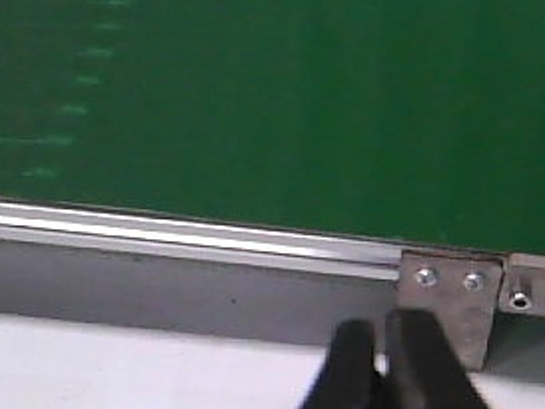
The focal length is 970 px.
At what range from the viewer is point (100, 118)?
344mm

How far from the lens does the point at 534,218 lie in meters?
0.311

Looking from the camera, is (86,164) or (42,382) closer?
(86,164)

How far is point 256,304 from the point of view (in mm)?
364

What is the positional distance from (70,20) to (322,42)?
0.094m

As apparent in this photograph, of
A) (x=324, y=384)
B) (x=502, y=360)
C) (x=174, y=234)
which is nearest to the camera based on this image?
(x=324, y=384)

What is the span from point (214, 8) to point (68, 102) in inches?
2.58

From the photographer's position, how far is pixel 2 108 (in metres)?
0.349

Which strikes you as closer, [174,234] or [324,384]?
[324,384]

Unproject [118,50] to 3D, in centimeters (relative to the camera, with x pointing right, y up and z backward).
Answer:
(-5.5, 5.6, -36.2)

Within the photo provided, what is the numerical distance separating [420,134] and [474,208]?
0.035 m

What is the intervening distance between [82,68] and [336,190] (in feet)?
0.344

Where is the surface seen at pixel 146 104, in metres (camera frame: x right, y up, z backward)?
(-0.043, 0.035, -0.347)

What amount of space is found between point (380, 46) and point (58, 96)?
4.54 inches

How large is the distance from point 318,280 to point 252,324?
0.152 ft

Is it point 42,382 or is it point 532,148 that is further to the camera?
point 42,382

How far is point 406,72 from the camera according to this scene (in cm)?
34.9

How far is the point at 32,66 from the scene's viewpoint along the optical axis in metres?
0.360

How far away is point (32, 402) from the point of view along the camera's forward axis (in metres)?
0.370

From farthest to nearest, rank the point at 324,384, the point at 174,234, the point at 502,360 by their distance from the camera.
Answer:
1. the point at 502,360
2. the point at 174,234
3. the point at 324,384

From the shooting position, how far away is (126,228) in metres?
0.324

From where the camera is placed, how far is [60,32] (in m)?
0.368

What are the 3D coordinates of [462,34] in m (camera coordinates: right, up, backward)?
(0.071, 0.064, -0.358)
